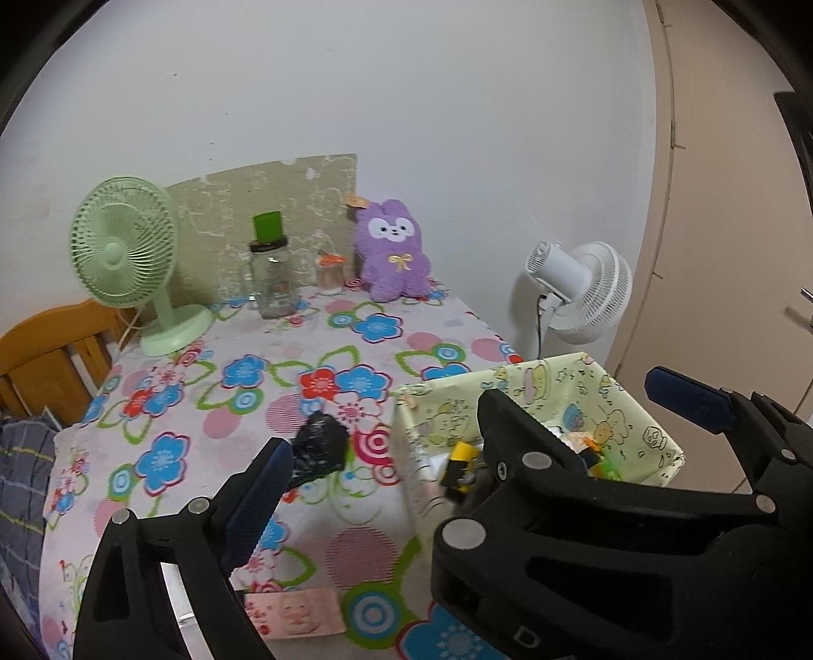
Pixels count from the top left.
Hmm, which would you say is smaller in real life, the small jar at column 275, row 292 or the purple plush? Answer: The small jar.
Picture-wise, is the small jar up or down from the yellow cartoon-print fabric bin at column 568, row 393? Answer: Up.
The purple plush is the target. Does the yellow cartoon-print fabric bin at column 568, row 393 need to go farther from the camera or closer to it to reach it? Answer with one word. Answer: Farther.
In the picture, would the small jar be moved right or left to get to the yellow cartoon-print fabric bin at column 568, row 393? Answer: Right.
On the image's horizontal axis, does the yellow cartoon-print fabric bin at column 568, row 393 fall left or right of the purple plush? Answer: Right.
